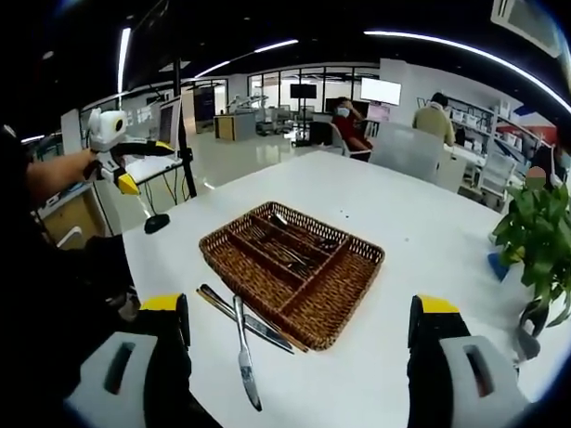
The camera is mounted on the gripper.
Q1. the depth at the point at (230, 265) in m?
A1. 0.43 m

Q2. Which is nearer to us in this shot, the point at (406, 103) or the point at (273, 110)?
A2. the point at (406, 103)

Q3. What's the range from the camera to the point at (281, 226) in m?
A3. 0.55 m

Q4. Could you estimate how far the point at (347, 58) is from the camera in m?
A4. 4.44 m

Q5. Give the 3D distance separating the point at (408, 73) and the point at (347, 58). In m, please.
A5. 2.01 m

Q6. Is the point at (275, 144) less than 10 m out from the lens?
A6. yes

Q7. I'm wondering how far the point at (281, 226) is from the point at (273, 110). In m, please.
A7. 6.04 m

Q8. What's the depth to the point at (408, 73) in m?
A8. 3.41 m

